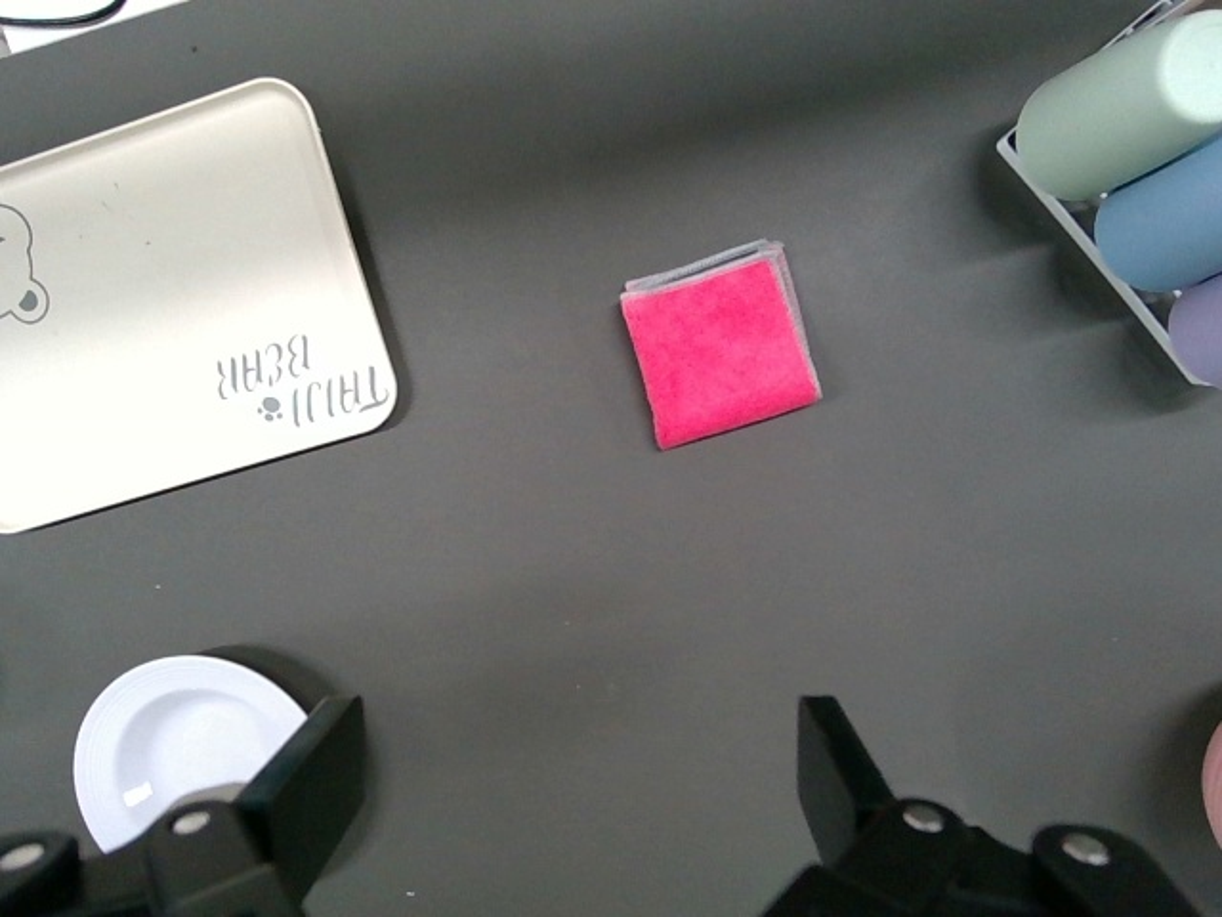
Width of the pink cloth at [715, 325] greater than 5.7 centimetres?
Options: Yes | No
Yes

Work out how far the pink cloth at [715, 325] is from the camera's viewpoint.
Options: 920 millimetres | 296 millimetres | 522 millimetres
522 millimetres

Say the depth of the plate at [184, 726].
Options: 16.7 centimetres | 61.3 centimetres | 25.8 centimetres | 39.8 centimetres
61.3 centimetres

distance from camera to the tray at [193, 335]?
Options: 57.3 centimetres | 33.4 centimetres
57.3 centimetres

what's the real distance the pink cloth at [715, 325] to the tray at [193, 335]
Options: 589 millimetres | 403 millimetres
403 millimetres

